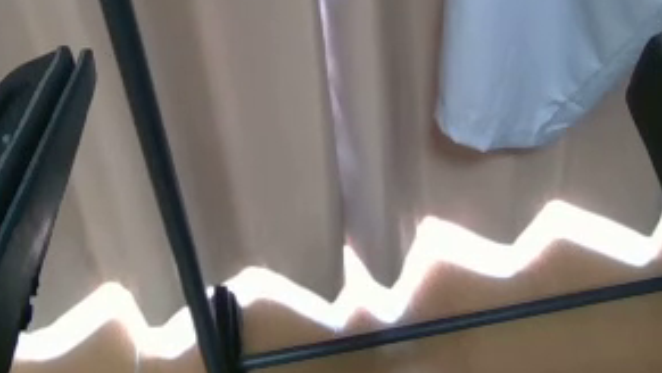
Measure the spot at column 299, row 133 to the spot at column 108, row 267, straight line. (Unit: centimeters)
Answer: Best guess: 33.2 cm.
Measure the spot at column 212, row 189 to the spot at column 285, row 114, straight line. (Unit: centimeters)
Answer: Best guess: 15.8 cm.
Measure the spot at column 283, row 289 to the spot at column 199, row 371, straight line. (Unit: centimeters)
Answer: Best guess: 14.9 cm.
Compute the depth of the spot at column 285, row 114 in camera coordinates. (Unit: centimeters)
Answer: Approximately 79.5 cm.
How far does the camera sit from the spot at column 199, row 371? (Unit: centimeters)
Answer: Its depth is about 94.0 cm.
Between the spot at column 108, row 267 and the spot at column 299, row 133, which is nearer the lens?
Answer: It looks like the spot at column 299, row 133 is nearer.
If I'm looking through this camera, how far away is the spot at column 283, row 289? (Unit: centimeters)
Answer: 100.1 cm from the camera.
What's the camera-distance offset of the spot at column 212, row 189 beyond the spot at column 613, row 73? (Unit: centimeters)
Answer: 16.5 cm farther.
